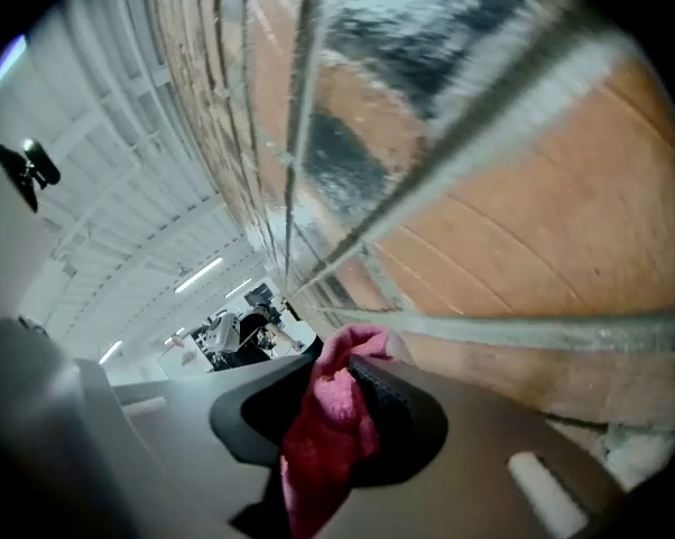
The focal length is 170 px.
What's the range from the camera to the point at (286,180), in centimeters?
Maybe 11.6 centimeters.
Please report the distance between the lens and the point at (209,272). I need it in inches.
Estimated at 131.2 inches.
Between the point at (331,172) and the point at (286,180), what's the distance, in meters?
0.059 meters or so.
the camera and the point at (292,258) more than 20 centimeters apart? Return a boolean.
true
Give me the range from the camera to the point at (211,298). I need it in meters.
Depth: 4.033 meters.
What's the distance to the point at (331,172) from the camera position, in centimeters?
Estimated at 7.4 centimeters.
